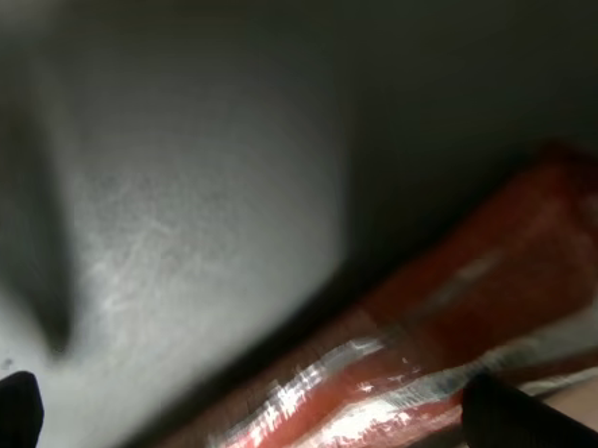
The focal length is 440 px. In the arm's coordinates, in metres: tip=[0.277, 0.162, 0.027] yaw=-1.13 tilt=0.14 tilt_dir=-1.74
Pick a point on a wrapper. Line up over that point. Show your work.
Wrapper: at (536, 298)
Going straight down, the gripper lands at: (240, 354)
Error right in the image: about 0.055 m
Error up in the image: about 0.026 m
Image right, in the arm's axes = (cos(yaw), sin(yaw)) = (cos(-1.13), sin(-1.13)) = (0.427, -0.904)
Image up, in the arm's axes = (-sin(yaw), cos(yaw)) = (0.904, 0.427)
Move = error right * image right + error up * image up = 0.055 * (0.427, -0.904) + 0.026 * (0.904, 0.427) = (0.047, -0.039) m
New position = tip + move = (0.277, 0.162) + (0.047, -0.039) = (0.324, 0.123) m
Length of the move = sqrt(0.047^2 + (-0.039)^2) = 0.061 m
Lined up to begin with (within 0.02 m)? 0.061 >= 0.02, so no
